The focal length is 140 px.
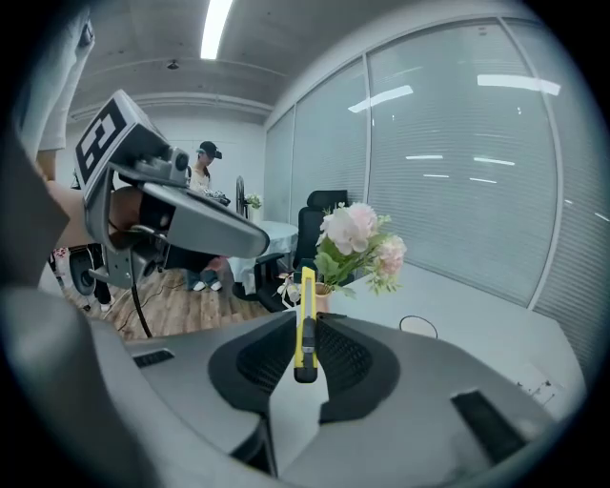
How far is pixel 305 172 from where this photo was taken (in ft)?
4.871

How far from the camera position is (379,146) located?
0.780m

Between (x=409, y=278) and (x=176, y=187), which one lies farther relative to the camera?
(x=409, y=278)

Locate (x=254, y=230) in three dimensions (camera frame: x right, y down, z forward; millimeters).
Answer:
(-41, -9, 114)

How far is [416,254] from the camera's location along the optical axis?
0.694 m

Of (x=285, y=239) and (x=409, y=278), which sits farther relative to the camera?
(x=285, y=239)

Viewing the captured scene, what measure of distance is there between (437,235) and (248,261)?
1265 mm

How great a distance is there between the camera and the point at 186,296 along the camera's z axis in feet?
4.391

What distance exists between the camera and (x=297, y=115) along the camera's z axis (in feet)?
4.810

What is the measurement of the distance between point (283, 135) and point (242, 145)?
1.088 metres

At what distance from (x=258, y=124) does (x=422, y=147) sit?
119.87 inches

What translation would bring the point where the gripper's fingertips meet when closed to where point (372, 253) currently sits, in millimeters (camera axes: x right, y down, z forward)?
(93, -38, 68)

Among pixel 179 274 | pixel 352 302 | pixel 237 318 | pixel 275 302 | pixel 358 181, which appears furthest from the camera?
pixel 179 274

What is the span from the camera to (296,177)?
1642 millimetres

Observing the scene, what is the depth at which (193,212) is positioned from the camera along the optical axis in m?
0.078

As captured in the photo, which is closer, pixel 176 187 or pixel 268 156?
pixel 176 187

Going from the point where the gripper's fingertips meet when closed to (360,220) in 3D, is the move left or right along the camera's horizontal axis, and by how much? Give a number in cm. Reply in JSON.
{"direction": "right", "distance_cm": 8.0}

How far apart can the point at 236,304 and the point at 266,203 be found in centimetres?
182.6

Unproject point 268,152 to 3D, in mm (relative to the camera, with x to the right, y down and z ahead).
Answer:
(-673, -1634, 2332)

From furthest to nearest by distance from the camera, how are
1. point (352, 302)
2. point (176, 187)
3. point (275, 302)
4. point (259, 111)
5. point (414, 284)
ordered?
point (259, 111) > point (275, 302) > point (414, 284) > point (352, 302) > point (176, 187)

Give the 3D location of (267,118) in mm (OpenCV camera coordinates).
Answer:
(-743, -2415, 2267)

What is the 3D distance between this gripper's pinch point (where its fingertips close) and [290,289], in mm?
877

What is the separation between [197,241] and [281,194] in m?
2.064

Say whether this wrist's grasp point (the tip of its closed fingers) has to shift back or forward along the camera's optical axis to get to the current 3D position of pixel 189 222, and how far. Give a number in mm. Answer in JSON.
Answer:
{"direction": "back", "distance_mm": 29}

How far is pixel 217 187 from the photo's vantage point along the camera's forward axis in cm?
235.7

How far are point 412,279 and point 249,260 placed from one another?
1084 mm

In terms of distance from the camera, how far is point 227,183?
95.12 inches
